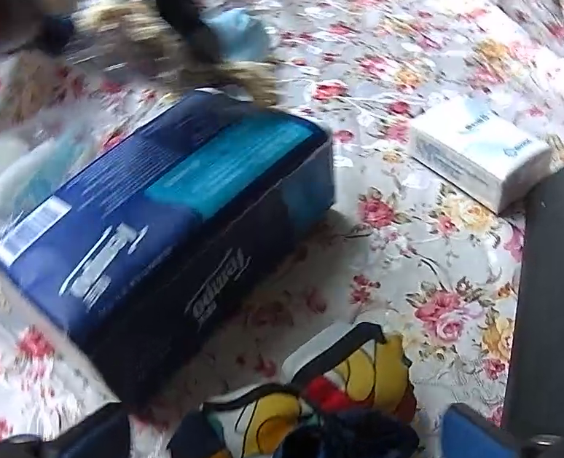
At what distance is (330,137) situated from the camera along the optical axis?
269 mm

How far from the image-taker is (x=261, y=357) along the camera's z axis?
0.24 metres

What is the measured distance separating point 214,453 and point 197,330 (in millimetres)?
90

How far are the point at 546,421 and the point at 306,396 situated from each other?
3.54 inches

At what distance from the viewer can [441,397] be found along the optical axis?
0.22 metres

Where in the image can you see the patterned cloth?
(299, 439)

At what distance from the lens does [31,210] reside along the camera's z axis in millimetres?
250

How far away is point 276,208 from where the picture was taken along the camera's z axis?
10.12 inches

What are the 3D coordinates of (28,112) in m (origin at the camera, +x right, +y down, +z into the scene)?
(-0.197, -0.094, 0.386)

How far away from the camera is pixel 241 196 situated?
0.783 ft

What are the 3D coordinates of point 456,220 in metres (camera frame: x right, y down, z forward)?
(0.096, -0.005, 0.291)

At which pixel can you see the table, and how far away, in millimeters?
[423, 38], 446 millimeters

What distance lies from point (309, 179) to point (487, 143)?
107 millimetres

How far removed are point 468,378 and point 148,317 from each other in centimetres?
14.0

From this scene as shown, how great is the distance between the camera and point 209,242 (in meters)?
0.23

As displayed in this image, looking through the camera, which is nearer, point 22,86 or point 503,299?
point 503,299

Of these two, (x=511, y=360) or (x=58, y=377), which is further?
(x=58, y=377)

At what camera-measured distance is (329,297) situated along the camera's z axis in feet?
0.86

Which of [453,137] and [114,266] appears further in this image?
[453,137]
